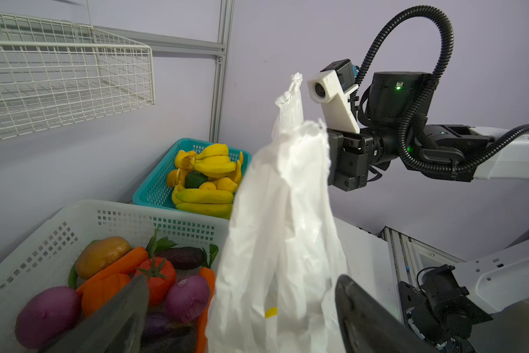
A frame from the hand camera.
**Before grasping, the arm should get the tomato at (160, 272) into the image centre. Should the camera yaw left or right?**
left

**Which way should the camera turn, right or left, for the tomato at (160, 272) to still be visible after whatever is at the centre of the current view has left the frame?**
left

